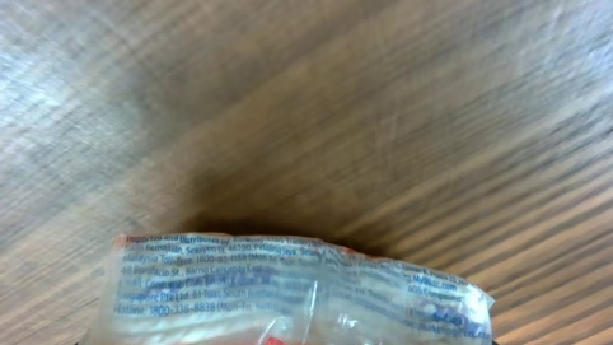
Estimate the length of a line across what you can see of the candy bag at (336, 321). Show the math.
Actual span ≈ 7.2 cm
Endpoints: (96, 321), (489, 321)
Apparent span = 489 − 96 = 393 px
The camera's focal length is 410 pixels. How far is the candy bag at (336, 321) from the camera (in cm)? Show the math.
Distance = focal length × actual span ÷ apparent span = 410 × 7.2 ÷ 393 = 7.5 cm
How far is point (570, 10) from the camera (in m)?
0.070
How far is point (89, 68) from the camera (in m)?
0.072
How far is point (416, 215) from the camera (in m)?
0.091
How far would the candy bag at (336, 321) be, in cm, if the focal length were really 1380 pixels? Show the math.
Distance = focal length × actual span ÷ apparent span = 1380 × 7.2 ÷ 393 = 25.3 cm
